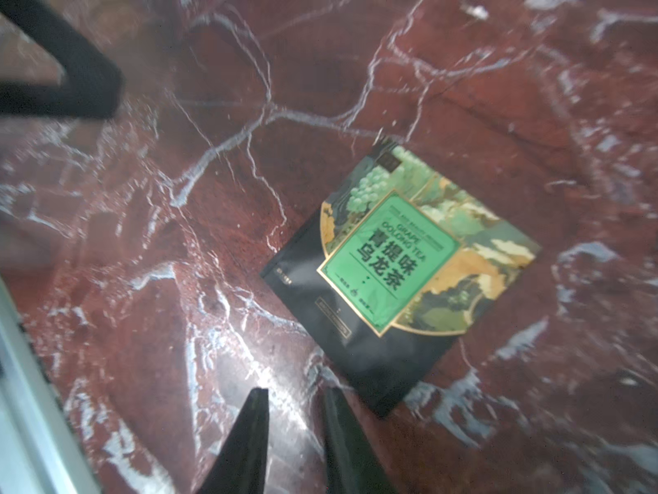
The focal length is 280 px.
> width of the bag in millimeters? No need to be exact. Tell me briefly.
I'd say 91 millimeters.
> What's the distance to the bag from the camera position in millimeters? No need to be exact. Tell me briefly.
122 millimeters, roughly.
